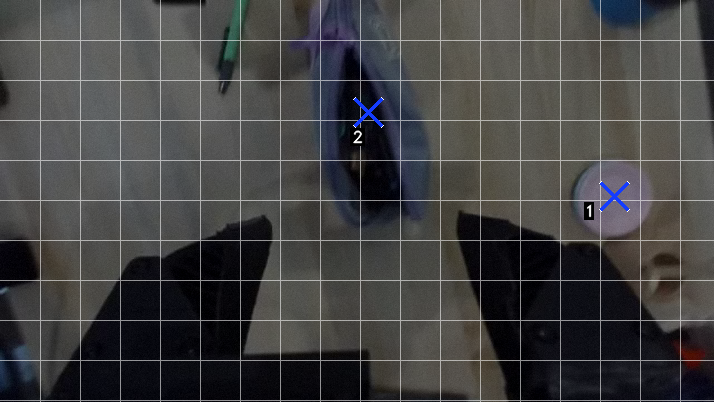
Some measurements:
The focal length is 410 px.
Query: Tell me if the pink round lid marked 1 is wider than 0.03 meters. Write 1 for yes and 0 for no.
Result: 1
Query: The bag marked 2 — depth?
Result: 0.379 meters
